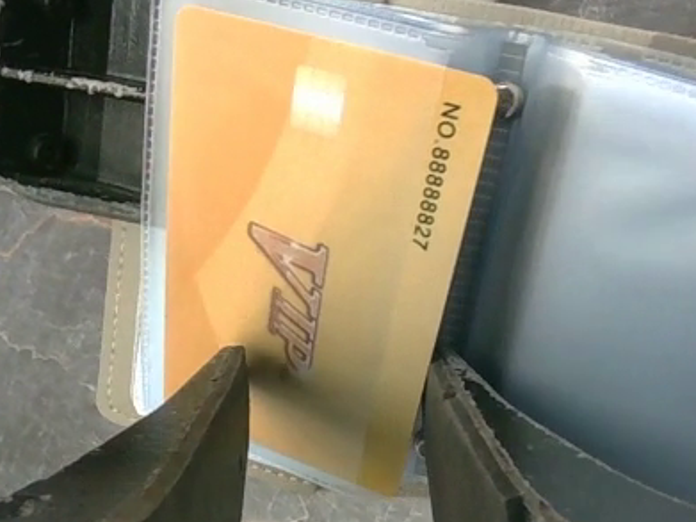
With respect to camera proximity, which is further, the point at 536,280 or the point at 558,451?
the point at 536,280

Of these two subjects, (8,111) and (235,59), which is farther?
(8,111)

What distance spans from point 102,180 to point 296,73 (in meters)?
0.059

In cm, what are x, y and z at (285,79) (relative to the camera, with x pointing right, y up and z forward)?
(-1.0, 2.8, 11.9)

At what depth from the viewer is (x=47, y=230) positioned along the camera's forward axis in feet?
1.581

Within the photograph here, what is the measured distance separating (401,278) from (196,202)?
0.125 feet

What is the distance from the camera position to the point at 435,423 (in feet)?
0.395

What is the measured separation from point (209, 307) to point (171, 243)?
1.3cm

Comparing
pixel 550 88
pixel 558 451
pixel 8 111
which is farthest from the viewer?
pixel 8 111

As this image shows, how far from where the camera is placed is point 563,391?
122mm

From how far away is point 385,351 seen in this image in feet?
0.424

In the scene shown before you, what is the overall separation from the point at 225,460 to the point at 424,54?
0.215ft

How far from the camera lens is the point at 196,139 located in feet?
0.420

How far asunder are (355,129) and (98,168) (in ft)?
0.218

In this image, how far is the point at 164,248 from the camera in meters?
0.140

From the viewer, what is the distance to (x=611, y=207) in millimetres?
112

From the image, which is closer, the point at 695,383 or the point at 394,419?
the point at 695,383

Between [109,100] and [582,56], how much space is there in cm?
9.3

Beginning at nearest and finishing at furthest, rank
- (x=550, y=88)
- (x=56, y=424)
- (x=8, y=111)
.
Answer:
(x=550, y=88) < (x=8, y=111) < (x=56, y=424)

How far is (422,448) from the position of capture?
0.135m

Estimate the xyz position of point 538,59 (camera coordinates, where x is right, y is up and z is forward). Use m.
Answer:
(0.028, 0.030, 0.115)

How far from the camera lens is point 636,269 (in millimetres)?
112

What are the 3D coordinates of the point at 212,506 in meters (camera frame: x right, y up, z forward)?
(-0.018, -0.032, 0.101)
